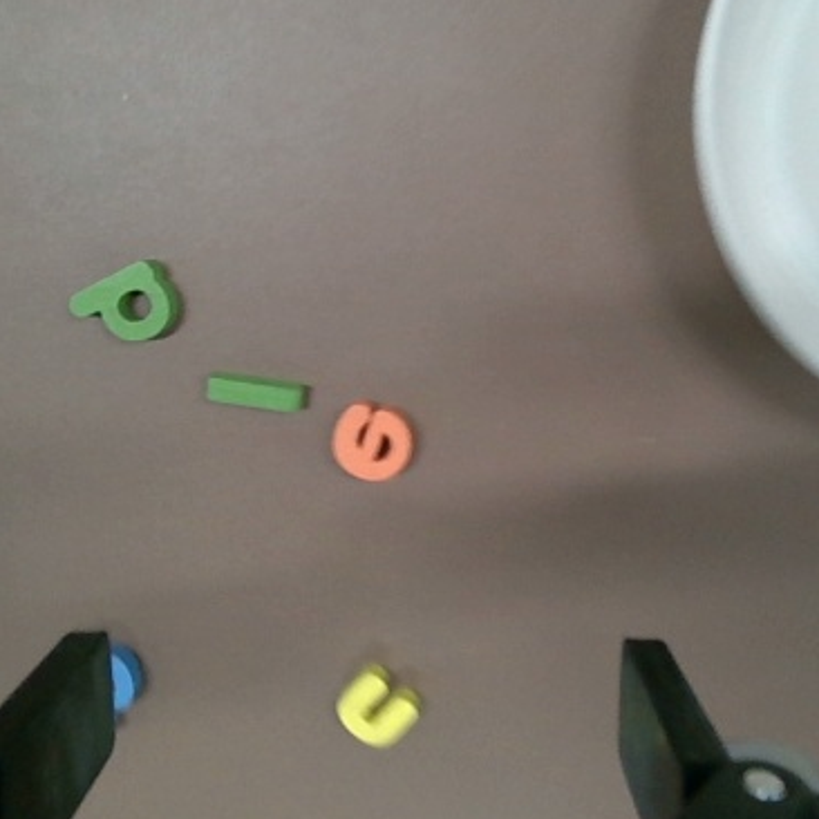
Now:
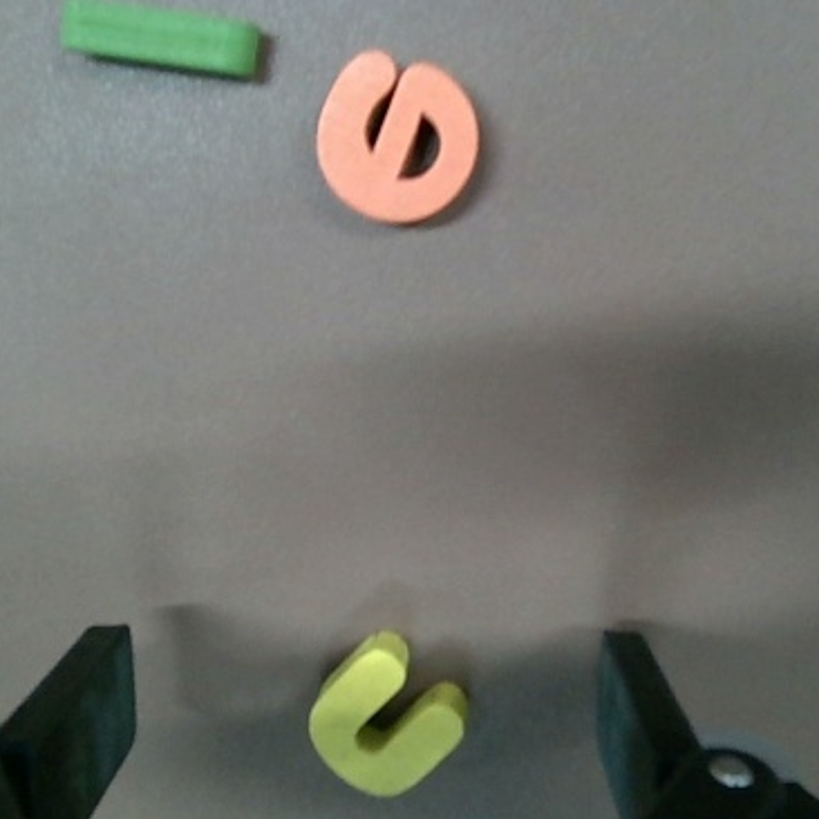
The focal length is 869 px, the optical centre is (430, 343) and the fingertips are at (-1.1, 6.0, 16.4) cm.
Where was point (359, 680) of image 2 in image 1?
[361, 688]
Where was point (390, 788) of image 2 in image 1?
[384, 743]
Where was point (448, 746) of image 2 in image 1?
[412, 721]
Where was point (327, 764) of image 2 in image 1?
[348, 729]
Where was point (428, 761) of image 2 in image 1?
[402, 729]
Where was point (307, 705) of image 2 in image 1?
[335, 699]
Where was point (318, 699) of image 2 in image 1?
[341, 696]
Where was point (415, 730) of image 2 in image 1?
[392, 713]
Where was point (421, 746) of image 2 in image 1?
[396, 720]
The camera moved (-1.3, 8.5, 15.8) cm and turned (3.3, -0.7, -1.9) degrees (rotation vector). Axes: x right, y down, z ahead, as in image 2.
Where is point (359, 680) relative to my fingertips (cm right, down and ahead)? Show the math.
Same point in image 1: (361, 688)
Lens distortion: small
Corrected for the turn = (361, 688) rotated by (-3.3, 0.7, 1.9) degrees = (358, 745)
Shift in y = 745 - 680 = 65 px
Pixels from centre = 745 - 343 = 402 px
Depth = (focal length * move down - pixels from centre * move ahead) / shift = (869 * 8.5 - 402 * 15.8) / 65 = (7386.5 - 6351.6) / 65 = 1034.9 / 65 = 15.9 cm
Right of the camera = (x - centre x) * depth / focal length = (359 - 430) * 15.9 / 869 = -1.3 cm
Down from the camera = (y - centre y) * depth / focal length = (680 - 343) * 15.9 / 869 = 6.2 cm
From the fingertips = (right, down, depth) - fingertips = (-1.3, 6.2, 15.9) - (-1.1, 6.0, 16.4) = (-0.2, 0.2, -0.5) cm
Between the fingers? yes
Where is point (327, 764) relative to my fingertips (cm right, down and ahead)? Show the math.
Same point in image 1: (348, 729)
Lens distortion: small, but the parallax is too slight for a reliable depth
Estimated depth: about 15.1 cm
Right of the camera = (x - centre x) * depth / focal length = (327 - 430) * 15.1 / 869 = -1.8 cm
Down from the camera = (y - centre y) * depth / focal length = (764 - 343) * 15.1 / 869 = 7.3 cm
From the fingertips = (right, down, depth) - fingertips = (-1.8, 7.3, 15.1) - (-1.1, 6.0, 16.4) = (-0.7, 1.3, -1.3) cm
Between the fingers? maybe
